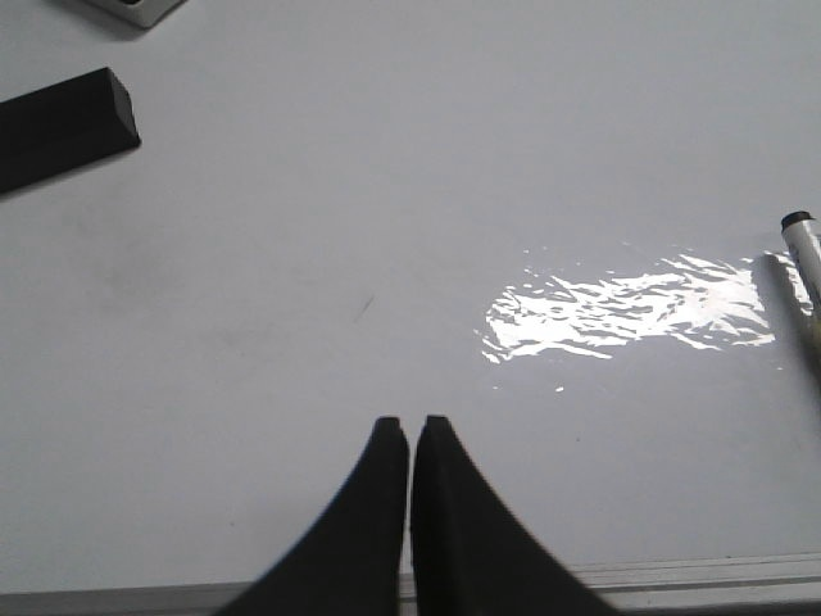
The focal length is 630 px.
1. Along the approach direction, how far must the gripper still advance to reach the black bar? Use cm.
I'd say 31.0 cm.
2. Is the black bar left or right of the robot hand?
Hmm, left.
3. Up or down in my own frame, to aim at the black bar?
It's up.
